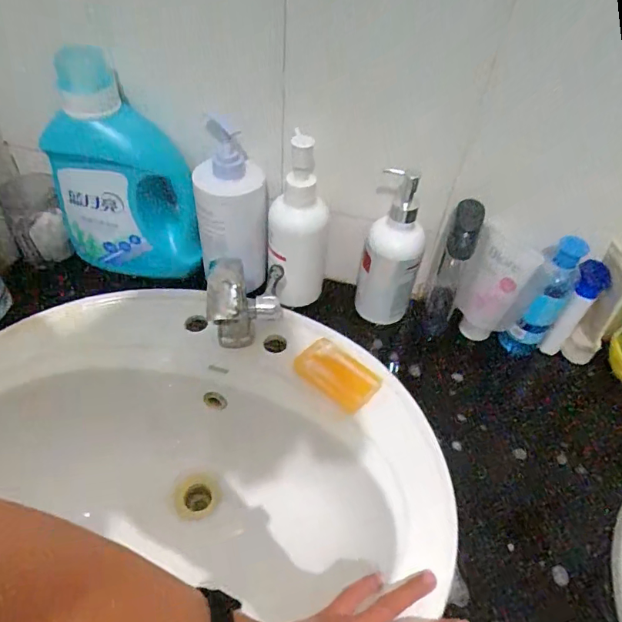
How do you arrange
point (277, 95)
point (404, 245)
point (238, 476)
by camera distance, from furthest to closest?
point (238, 476) → point (404, 245) → point (277, 95)

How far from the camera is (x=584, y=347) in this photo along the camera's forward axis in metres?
0.571

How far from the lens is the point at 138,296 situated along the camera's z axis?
60.7 centimetres

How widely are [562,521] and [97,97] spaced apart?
66.3cm

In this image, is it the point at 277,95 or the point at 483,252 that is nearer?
the point at 277,95

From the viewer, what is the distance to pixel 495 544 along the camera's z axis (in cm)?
45.2

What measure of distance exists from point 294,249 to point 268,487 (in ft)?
0.965

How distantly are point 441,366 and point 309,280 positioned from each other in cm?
21.4

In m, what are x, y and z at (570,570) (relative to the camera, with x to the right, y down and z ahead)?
(0.240, 0.239, 0.444)

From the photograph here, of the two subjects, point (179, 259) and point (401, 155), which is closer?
point (401, 155)

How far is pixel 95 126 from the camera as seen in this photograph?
53.6 cm

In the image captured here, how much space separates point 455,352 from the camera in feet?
1.979

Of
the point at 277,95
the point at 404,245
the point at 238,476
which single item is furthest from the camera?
the point at 238,476

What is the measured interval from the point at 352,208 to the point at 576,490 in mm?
387

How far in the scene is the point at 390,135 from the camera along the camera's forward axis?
0.492 meters

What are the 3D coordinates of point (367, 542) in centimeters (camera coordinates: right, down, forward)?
(5.9, 24.1, 50.1)

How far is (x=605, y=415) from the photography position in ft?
1.816

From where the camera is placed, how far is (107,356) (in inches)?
22.90

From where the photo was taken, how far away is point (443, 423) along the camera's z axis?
53.6 centimetres

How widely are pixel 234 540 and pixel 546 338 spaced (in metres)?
0.451

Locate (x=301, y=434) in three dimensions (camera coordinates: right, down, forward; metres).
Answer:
(-0.011, 0.143, 0.556)

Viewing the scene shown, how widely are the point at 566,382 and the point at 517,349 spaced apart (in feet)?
0.219

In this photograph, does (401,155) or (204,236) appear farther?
(204,236)
